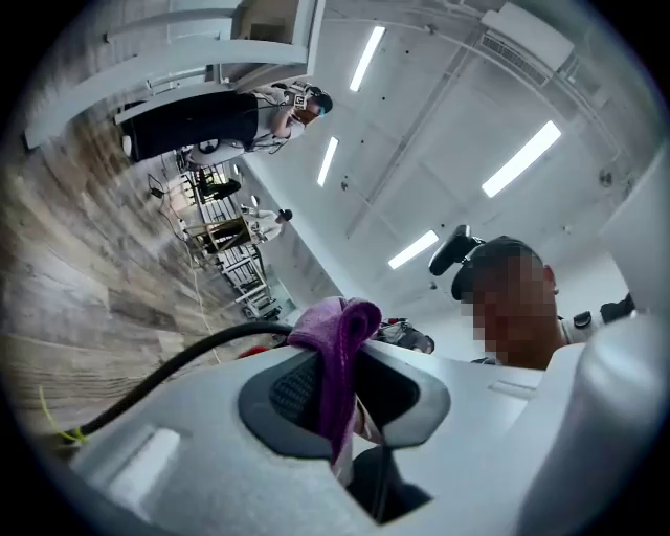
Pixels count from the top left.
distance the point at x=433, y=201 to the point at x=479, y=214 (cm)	79
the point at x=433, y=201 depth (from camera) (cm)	239
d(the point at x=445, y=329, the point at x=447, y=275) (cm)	99
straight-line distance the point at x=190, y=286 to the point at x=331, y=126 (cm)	438
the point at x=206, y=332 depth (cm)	83
